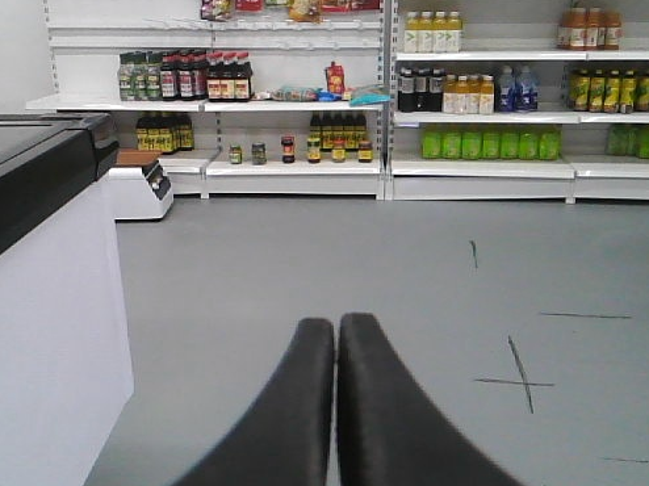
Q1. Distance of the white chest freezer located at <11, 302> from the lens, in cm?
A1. Around 77.2 cm.

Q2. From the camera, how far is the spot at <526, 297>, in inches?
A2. Around 89.6 in.

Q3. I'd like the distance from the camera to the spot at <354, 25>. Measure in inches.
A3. Around 131.8 in.

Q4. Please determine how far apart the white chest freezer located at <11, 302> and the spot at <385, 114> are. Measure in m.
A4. Around 2.886 m.

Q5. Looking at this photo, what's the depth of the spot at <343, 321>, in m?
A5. Around 0.120 m.

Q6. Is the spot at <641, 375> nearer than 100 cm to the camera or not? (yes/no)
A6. No.

